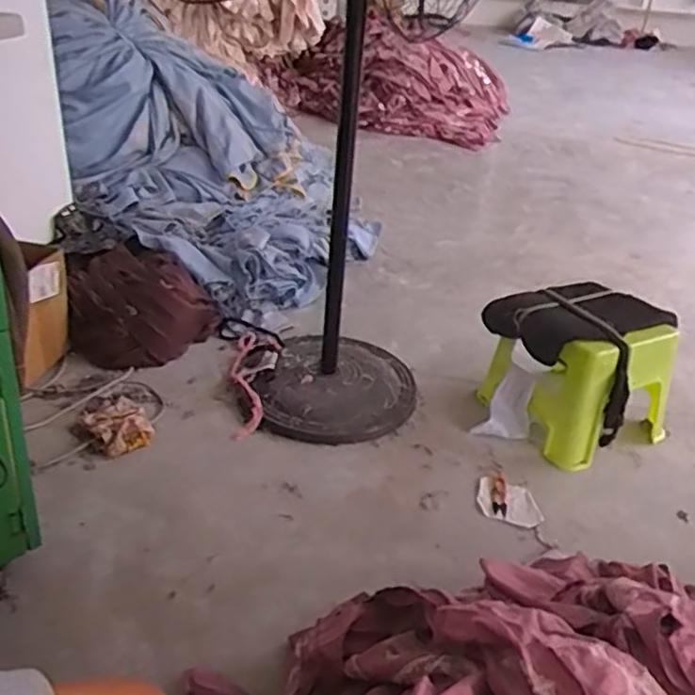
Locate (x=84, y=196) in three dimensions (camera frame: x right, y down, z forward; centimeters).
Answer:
(-69.7, -40.1, 186.7)

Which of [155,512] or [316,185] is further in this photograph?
[316,185]

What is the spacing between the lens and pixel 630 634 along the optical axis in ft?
2.363

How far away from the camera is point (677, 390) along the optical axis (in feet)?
5.514

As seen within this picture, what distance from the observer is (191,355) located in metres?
1.679

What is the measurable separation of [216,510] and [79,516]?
22.7cm

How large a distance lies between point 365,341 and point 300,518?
597mm

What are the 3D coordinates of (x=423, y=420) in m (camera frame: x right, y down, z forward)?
(0.163, 0.156, 1.511)

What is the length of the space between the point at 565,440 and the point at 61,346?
1099 mm

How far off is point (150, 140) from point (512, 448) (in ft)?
4.147

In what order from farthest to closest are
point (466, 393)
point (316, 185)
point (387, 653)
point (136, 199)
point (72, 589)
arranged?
1. point (316, 185)
2. point (136, 199)
3. point (466, 393)
4. point (72, 589)
5. point (387, 653)

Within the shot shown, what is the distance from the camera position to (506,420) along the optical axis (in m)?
1.464

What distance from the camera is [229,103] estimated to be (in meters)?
2.075

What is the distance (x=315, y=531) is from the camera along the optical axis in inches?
48.19

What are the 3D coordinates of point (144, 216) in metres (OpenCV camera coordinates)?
(-0.546, -0.354, 1.896)

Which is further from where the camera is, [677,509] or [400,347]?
[400,347]

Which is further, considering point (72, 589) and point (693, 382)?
point (693, 382)

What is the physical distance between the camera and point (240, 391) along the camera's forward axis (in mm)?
1520

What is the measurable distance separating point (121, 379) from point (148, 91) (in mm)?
830

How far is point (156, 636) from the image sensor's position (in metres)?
1.022

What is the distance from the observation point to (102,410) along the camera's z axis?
4.682ft

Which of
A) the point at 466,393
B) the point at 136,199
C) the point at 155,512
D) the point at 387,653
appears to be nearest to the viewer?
the point at 387,653

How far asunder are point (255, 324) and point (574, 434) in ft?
2.713
